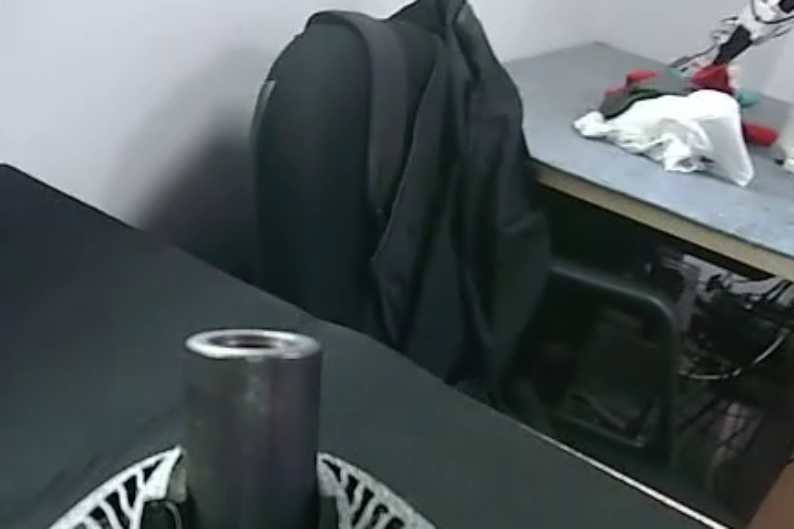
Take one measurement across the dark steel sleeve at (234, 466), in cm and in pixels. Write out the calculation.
Physical size ≈ 1.9 cm
Opposite edges: (185, 465), (314, 468)
Size in the image = √((314 − 185)² + (468 − 465)²) = 129 px
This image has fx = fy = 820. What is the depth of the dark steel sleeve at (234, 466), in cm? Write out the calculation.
Depth = focal length × physical size / size in the image = 820 × 1.9 / 129 = 12.1 cm
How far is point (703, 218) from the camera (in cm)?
98.2
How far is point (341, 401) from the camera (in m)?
0.482
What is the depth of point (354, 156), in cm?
76.1
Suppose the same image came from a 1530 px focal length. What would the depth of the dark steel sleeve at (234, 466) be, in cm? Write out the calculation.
Depth = focal length × physical size / size in the image = 1530 × 1.9 / 129 = 22.5 cm
